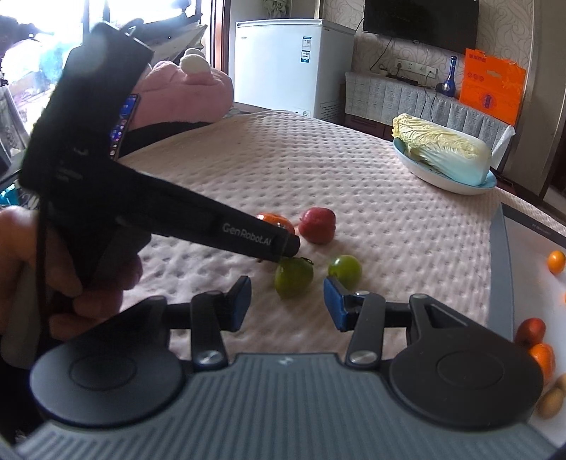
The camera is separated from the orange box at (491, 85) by 103.7 centimetres.
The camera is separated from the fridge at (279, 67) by 170.2 centimetres.
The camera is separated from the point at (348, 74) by 164.7 centimetres.
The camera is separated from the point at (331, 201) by 30.7 centimetres.
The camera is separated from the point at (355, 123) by 181.5 centimetres.
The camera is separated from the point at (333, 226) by 23.4 centimetres.
